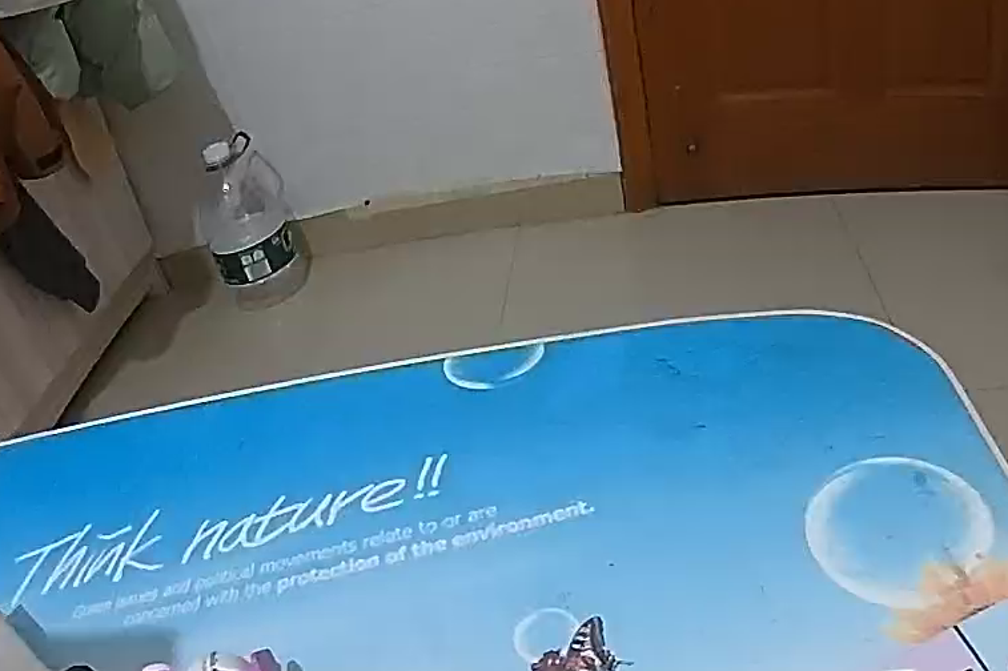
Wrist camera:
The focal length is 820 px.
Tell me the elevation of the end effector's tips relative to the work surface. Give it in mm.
The drop is 42 mm.
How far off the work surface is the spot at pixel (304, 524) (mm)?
It's 0 mm up.
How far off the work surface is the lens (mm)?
The camera is at 153 mm.
